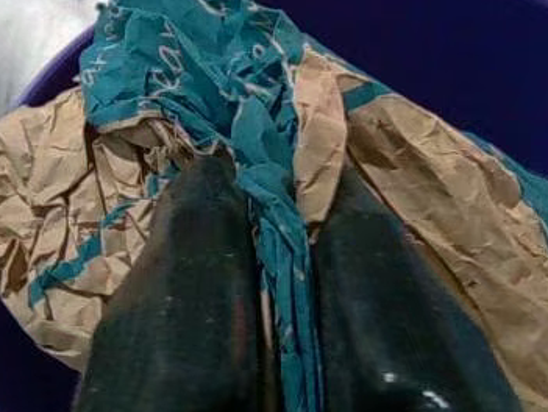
Distance from point (339, 223) to point (242, 141) in inches?
Answer:
~0.8 in
Quick one: depth of point (106, 170) in inches?
Answer:
~4.7 in
Hey, which is nearer the camera, point (339, 223) or point (16, 269)?
Answer:
Point (339, 223)
What is the distance between the camera and point (242, 141) in inches?
Answer:
~3.3 in
